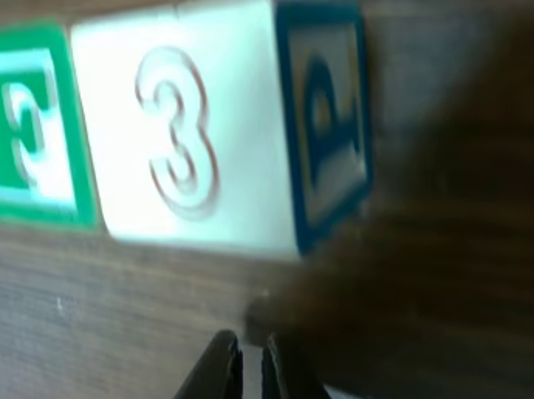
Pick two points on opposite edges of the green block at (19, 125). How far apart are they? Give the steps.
True size ≈ 2.9 cm
Edge pixels: (1, 30), (39, 221)
Size in pixels = sqrt((39 - 1)^2 + (221 - 30)^2) = 195 px
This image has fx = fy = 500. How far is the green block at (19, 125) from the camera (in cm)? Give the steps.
Depth = focal length * true size / size in pixels = 500 * 2.9 / 195 = 7.4 cm
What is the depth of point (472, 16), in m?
0.069
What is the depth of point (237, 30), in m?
0.053
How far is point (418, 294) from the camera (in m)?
0.083
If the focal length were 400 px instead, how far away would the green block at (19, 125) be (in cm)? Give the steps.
Depth = focal length * true size / size in pixels = 400 * 2.9 / 195 = 5.9 cm
